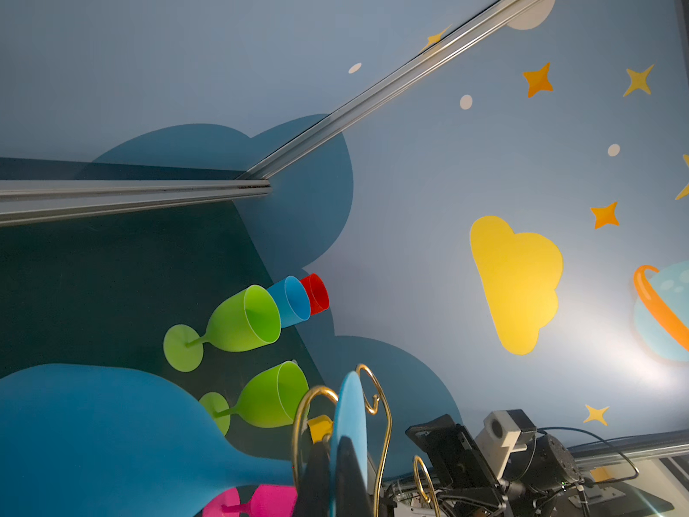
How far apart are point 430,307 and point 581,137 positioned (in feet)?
1.494

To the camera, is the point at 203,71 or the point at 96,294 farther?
the point at 96,294

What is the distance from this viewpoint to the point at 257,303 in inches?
17.11

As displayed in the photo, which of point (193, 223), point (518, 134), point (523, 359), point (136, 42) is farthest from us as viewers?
point (523, 359)

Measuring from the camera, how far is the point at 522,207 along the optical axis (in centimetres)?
69.0

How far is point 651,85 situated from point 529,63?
8.50 inches

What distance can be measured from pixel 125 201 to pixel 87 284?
0.109 meters

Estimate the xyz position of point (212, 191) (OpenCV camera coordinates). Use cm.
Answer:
(-24.7, -11.2, 54.0)

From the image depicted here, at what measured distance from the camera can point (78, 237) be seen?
36.1 centimetres

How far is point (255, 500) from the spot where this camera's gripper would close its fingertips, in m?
0.393

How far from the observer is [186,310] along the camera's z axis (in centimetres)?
47.4

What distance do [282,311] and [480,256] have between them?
506 millimetres

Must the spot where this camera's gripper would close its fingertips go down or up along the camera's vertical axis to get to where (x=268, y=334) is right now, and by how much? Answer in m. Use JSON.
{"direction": "down", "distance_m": 0.049}

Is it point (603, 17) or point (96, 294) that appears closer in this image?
point (96, 294)

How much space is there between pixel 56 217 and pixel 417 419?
927mm

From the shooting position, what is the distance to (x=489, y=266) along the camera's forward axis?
730mm

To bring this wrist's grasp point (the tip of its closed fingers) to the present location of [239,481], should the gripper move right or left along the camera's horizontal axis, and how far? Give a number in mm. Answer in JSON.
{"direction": "left", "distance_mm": 39}

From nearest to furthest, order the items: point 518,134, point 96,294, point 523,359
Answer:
point 96,294, point 518,134, point 523,359

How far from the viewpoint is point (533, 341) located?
2.475 feet

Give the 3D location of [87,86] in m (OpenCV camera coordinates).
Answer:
(-0.222, -0.137, 0.253)

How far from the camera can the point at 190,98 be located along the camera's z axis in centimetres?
35.2

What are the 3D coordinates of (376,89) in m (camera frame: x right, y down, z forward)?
(0.066, -0.331, 0.661)

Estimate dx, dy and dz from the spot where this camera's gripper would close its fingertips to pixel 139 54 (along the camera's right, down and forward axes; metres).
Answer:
(-0.168, -0.219, 0.165)

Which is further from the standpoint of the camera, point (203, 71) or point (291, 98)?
point (291, 98)

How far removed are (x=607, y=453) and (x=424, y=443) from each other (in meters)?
0.718

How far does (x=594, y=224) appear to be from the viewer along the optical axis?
67.4 cm

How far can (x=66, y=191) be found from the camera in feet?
0.991
